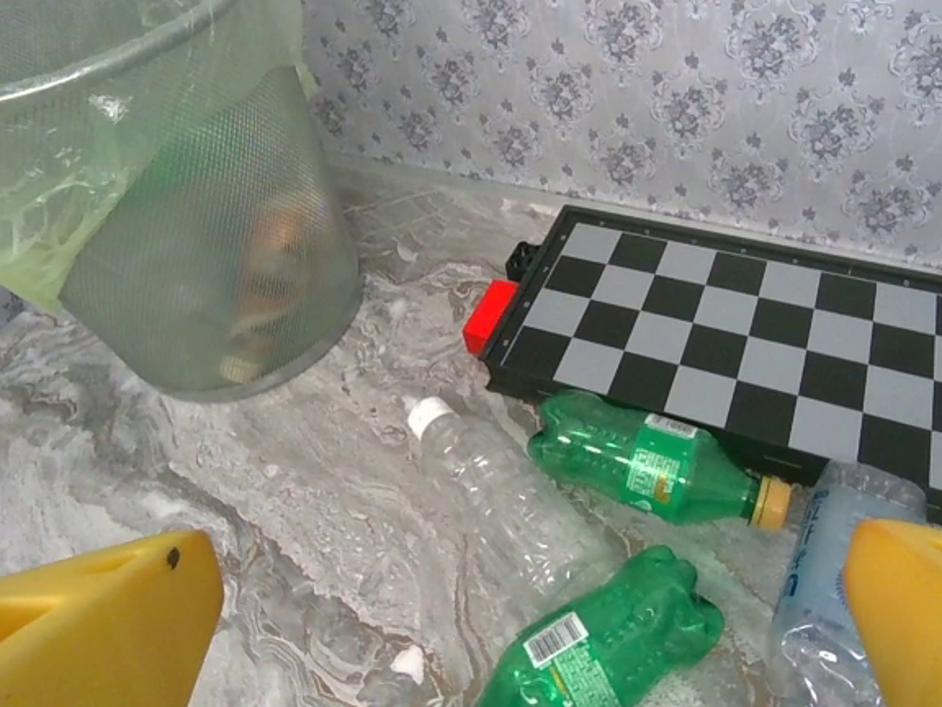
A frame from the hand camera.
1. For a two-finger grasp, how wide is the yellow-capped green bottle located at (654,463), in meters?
0.059 meters
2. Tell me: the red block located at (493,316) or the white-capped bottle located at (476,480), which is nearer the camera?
The white-capped bottle
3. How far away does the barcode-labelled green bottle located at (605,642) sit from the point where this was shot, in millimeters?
319 millimeters
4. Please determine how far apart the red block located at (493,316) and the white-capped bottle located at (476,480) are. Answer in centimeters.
15.8 centimeters
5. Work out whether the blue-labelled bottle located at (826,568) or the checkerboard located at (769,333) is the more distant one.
The checkerboard
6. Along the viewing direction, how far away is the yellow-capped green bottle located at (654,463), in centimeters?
38.0 centimeters
